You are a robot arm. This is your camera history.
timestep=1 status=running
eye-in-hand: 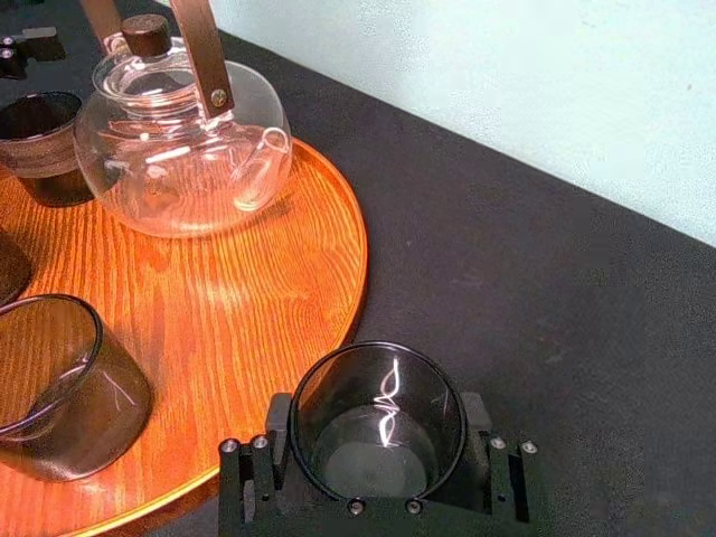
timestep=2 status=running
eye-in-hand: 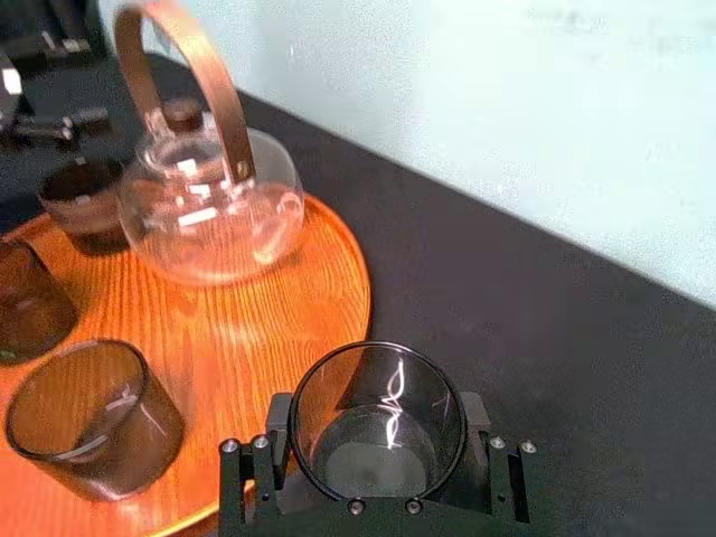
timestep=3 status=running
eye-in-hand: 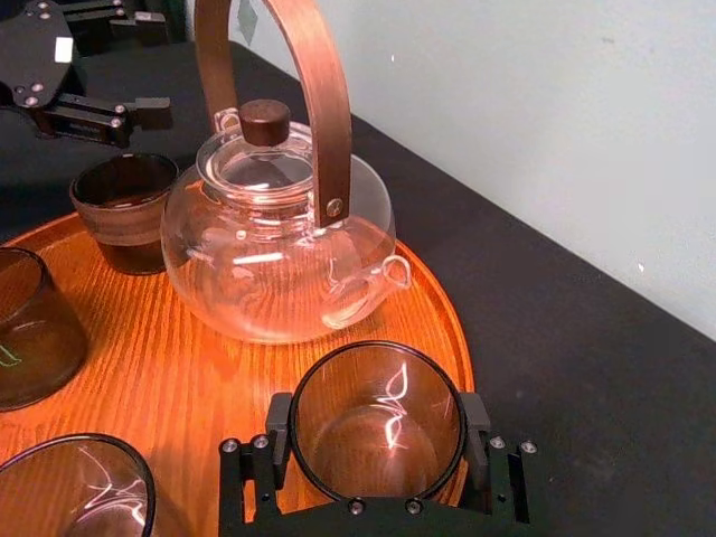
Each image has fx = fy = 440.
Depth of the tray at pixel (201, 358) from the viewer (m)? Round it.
0.26 m
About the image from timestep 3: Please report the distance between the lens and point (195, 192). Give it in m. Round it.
0.25 m
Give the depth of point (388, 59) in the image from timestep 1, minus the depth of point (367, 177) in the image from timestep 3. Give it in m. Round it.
0.14 m
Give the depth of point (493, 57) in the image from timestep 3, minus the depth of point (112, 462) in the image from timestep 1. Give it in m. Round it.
0.14 m
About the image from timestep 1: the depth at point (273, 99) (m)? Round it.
0.30 m
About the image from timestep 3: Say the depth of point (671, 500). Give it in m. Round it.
0.21 m
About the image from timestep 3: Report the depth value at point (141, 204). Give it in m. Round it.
0.27 m
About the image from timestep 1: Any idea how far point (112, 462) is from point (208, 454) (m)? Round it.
0.05 m
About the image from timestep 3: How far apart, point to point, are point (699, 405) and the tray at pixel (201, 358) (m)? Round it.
0.29 m
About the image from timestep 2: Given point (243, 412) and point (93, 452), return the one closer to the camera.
point (93, 452)
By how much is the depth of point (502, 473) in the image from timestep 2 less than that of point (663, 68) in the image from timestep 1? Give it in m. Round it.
0.12 m
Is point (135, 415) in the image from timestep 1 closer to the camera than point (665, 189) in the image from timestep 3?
yes
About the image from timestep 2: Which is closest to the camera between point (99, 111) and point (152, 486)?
point (152, 486)
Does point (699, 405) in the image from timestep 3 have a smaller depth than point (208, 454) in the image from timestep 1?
no
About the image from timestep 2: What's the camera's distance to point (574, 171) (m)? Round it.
0.35 m
